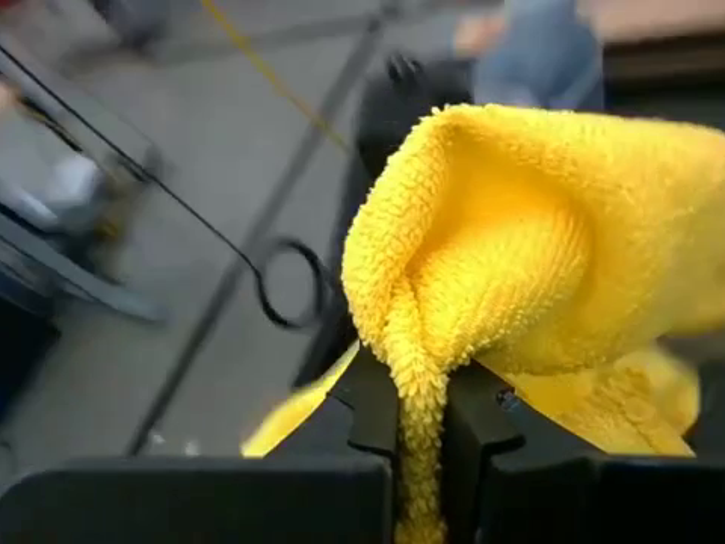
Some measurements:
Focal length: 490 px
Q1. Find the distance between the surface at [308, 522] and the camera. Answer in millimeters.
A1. Maybe 35 mm.

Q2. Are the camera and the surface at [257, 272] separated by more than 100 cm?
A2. yes

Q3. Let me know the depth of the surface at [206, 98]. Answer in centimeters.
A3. Somewhere near 308.1 cm.

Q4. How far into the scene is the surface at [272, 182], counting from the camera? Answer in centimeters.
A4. Maybe 228.0 cm.

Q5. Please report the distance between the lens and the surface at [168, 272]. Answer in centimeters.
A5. Maybe 225.7 cm.

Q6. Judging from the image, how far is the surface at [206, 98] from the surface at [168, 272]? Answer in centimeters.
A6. Just about 137.1 cm.

